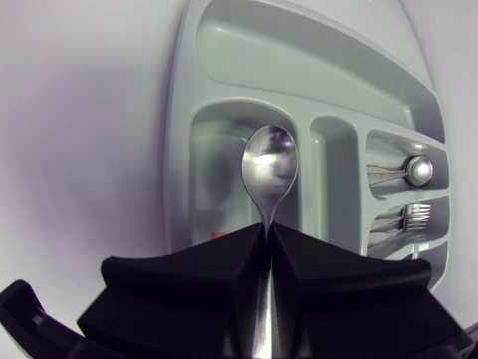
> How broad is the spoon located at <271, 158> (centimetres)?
2.4 cm
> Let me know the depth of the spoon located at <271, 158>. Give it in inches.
4.2 in
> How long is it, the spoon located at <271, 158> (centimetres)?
4.7 cm
